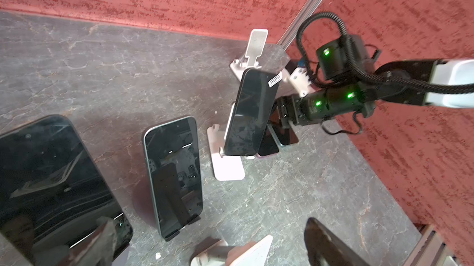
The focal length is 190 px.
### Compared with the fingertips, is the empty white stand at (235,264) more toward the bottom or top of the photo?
The empty white stand at (235,264) is nearer the bottom of the photo than the fingertips.

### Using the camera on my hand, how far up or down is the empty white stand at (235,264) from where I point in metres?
Go 0.109 m down.

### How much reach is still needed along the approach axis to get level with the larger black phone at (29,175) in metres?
0.049 m from the fingertips.

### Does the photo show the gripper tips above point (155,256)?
Yes.

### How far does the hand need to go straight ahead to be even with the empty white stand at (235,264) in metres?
Close to 0.042 m.

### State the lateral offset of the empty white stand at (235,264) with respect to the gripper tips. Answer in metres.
About 0.024 m to the right.

